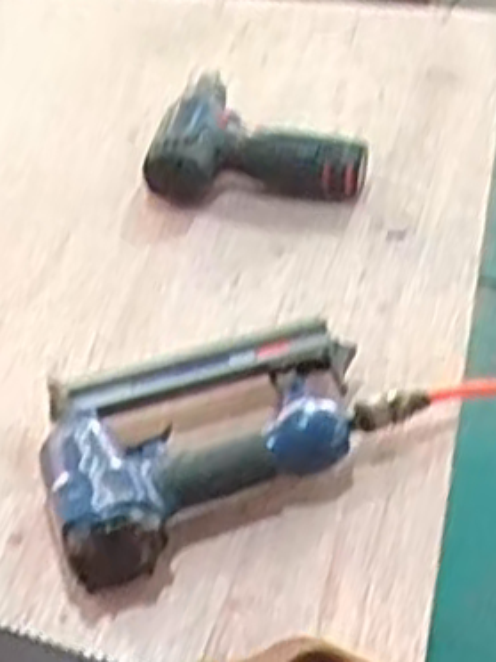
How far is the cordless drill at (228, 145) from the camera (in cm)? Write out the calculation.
Edge pixels: (168, 109), (356, 197)
True size ≈ 18.6 cm
Apparent size = √((356 - 168)² + (197 - 109)²) = 208 px
Focal length ≈ 1180 px
Distance from the camera = focal length × true size / apparent size = 1180 × 18.6 / 208 = 105.5 cm
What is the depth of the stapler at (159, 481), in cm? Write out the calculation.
Edge pixels: (47, 493), (429, 400)
True size ≈ 26.3 cm
Apparent size = √((429 - 47)² + (493 - 400)²) = 393 px
Distance from the camera = focal length × true size / apparent size = 1180 × 26.3 / 393 = 79.0 cm
